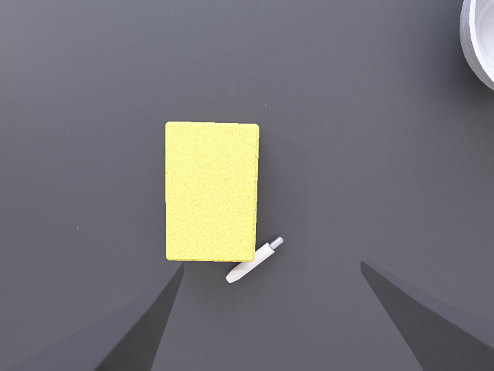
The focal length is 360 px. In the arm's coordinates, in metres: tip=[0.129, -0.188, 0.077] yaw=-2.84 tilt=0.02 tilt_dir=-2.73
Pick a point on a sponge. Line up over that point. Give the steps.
Sponge: at (211, 191)
Going straight down, the gripper lands at: (256, 207)
Offset right in the picture: about -0.031 m
Offset up in the picture: about 0.017 m
Picture right, in the arm's axes = (cos(yaw), sin(yaw)) = (cos(-2.84), sin(-2.84)) = (-0.955, -0.297)
Picture up, in the arm's axes = (-sin(yaw), cos(yaw)) = (0.297, -0.955)
Move = offset right * picture right + offset up * picture up = -0.031 * (-0.955, -0.297) + 0.017 * (0.297, -0.955) = (0.035, -0.007) m
New position = tip + move = (0.129, -0.188) + (0.035, -0.007) = (0.164, -0.195) m
Distance to move = sqrt(0.035^2 + (-0.007)^2) = 0.036 m
Lined up before the move (within 0.02 m)? 0.036 >= 0.02, so no
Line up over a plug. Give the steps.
Plug: at (259, 257)
Going straight down, the gripper lands at: (256, 207)
Offset right in the picture: about 0.001 m
Offset up in the picture: about -0.037 m
Picture right, in the arm's axes = (cos(yaw), sin(yaw)) = (cos(-2.84), sin(-2.84)) = (-0.955, -0.297)
Picture up, in the arm's axes = (-sin(yaw), cos(yaw)) = (0.297, -0.955)
Move = offset right * picture right + offset up * picture up = 0.001 * (-0.955, -0.297) + (-0.037) * (0.297, -0.955) = (-0.012, 0.035) m
New position = tip + move = (0.129, -0.188) + (-0.012, 0.035) = (0.117, -0.153) m
Distance to move = sqrt((-0.012)^2 + 0.035^2) = 0.037 m
Lined up before the move (within 0.02 m)? 0.037 >= 0.02, so no
